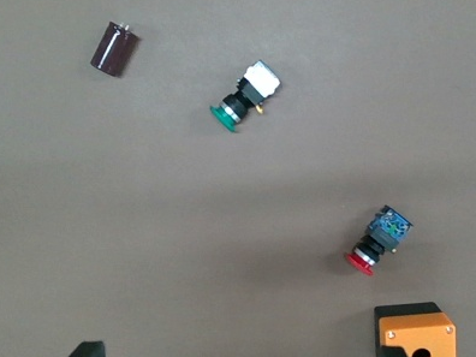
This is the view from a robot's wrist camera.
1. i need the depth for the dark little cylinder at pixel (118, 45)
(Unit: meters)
Approx. 0.493 meters
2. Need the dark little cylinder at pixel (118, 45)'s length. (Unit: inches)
Approx. 2.1 inches
